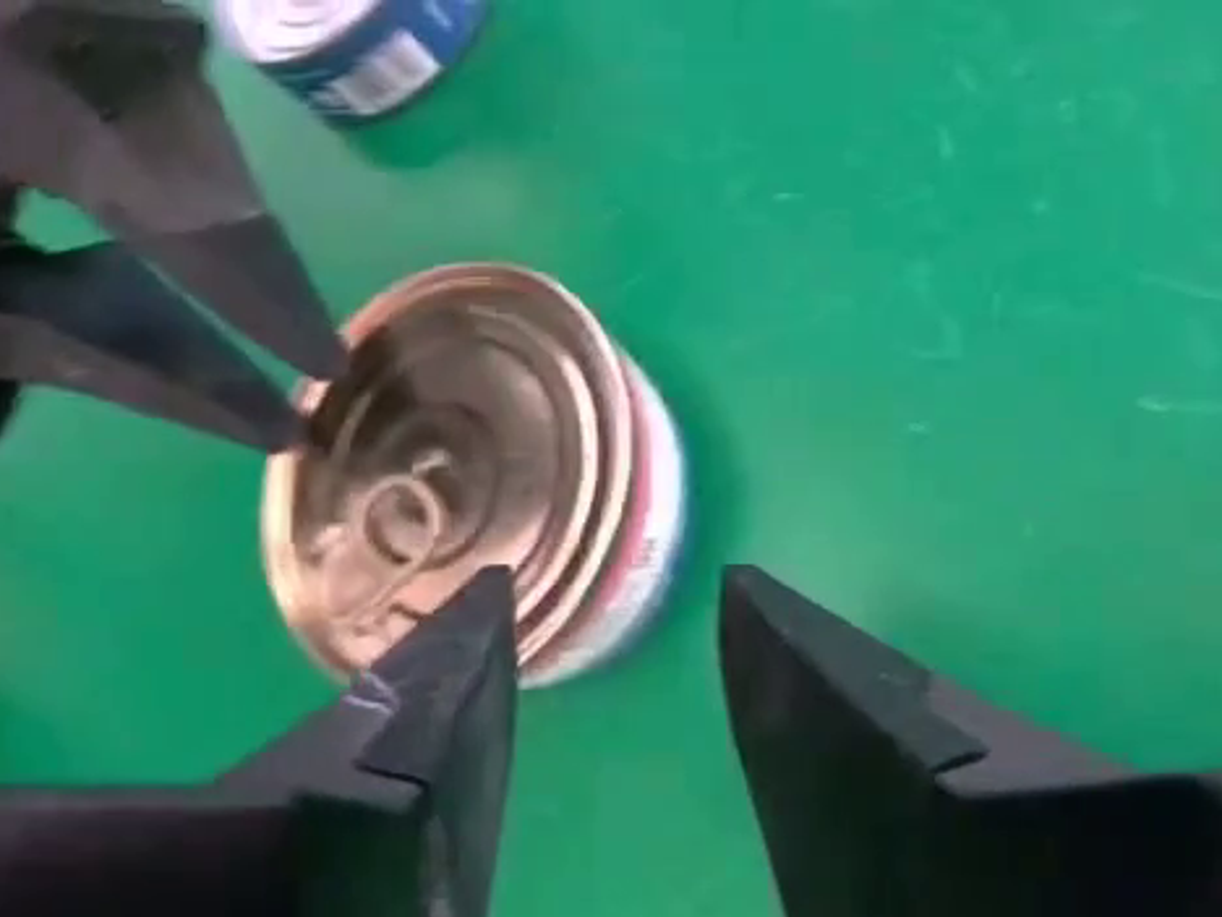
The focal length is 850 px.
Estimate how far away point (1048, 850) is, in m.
0.049
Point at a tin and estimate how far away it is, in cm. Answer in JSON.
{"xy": [468, 471], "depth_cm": 16.3}
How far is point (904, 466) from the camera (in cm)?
16.3
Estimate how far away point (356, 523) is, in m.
0.172
